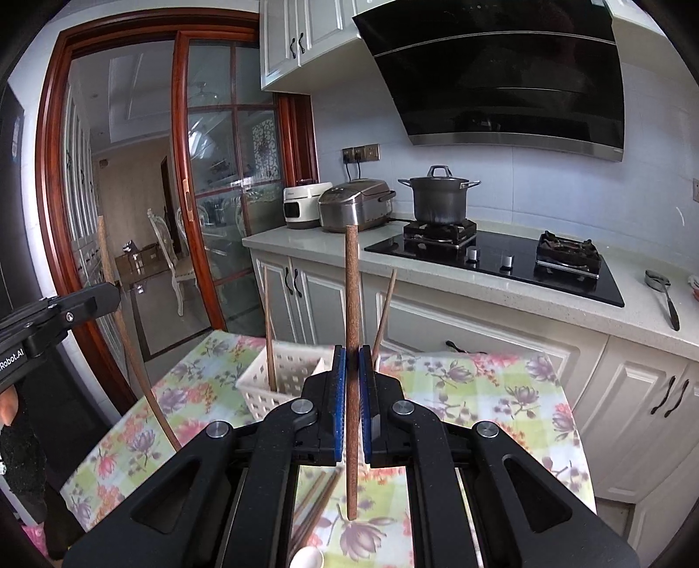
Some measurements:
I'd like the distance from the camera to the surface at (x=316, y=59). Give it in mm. 857
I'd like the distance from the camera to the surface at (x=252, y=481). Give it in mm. 48
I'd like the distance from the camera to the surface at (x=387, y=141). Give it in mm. 1199
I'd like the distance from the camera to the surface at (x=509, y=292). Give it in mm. 522
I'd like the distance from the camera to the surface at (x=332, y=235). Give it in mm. 1115
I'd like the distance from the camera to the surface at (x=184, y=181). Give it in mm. 1086
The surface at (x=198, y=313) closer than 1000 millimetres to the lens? nope
